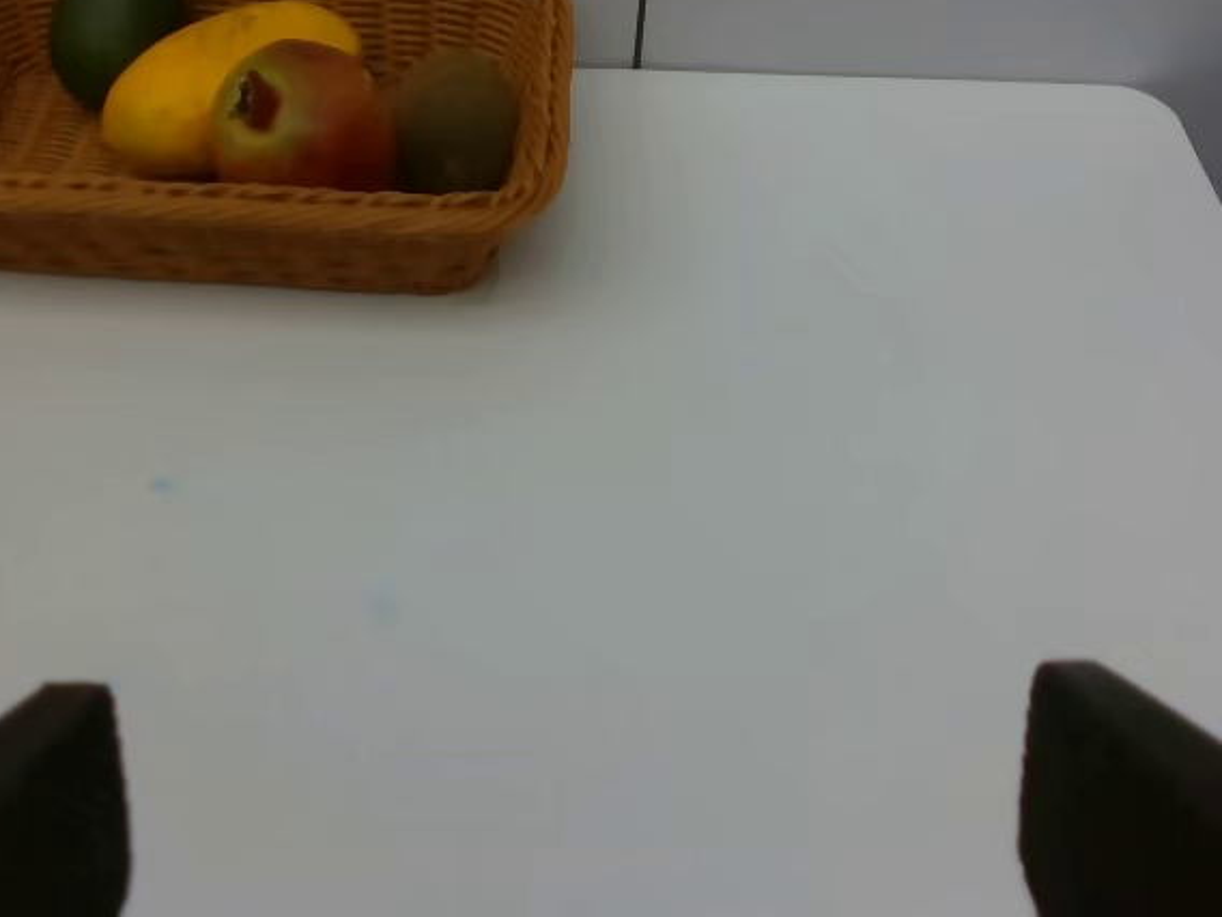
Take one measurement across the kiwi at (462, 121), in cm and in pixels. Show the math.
Real size: about 5.2 cm
Opposite edges: (396, 121), (517, 121)
Size in pixels = 517 - 396 = 121 px
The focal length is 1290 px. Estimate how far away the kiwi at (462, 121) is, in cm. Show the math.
Depth = focal length * real size / size in pixels = 1290 * 5.2 / 121 = 55.4 cm
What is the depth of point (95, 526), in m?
0.470
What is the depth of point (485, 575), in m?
0.459
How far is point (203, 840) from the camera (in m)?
0.390
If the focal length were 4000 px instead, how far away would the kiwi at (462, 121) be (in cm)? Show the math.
Depth = focal length * real size / size in pixels = 4000 * 5.2 / 121 = 171.9 cm
